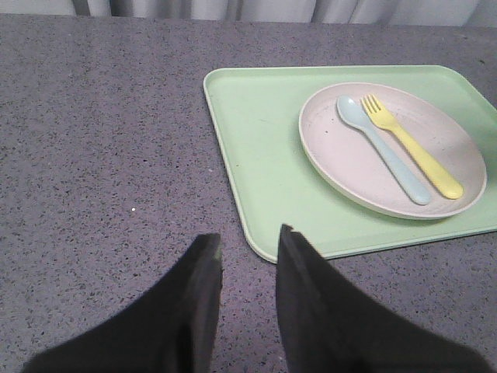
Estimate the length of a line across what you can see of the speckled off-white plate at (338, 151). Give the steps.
Real span ≈ 19.5 cm
Edge pixels: (302, 107), (480, 196)
Apparent span = √((480 - 302)² + (196 - 107)²) = 199 px
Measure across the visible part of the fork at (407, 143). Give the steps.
Real span ≈ 15.9 cm
Edge pixels: (363, 98), (459, 197)
Apparent span = √((459 - 363)² + (197 - 98)²) = 138 px
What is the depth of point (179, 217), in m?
0.334
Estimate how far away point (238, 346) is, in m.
0.272
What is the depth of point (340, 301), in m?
0.076
